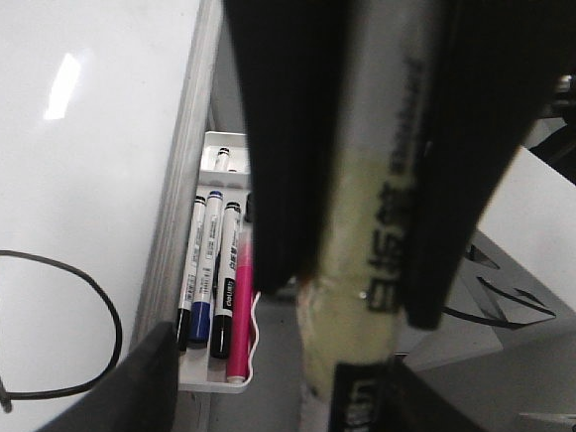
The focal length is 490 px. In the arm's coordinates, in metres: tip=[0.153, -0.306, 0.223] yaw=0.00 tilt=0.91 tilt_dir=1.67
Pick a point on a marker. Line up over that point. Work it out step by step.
Marker: at (377, 199)
Spot straight below the gripper: (257, 357)
Error right in the image ≈ 0.022 m
Error up in the image ≈ 0.010 m
Image right, in the arm's axes = (cos(yaw), sin(yaw)) = (cos(0.00), sin(0.00)) = (1.000, 0.000)
Image up, in the arm's axes = (-sin(yaw), cos(yaw)) = (0.000, 1.000)
Move = error right · image right + error up · image up = 0.022 · (1.000, 0.000) + 0.010 · (0.000, 1.000) = (0.022, 0.010) m
New position = tip + move = (0.153, -0.306) + (0.022, 0.010) = (0.175, -0.296) m
Distance to move = √(0.022² + 0.010²) = 0.024 m
Lined up to begin with (within 0.02 m)? 0.024 ≥ 0.02, so no
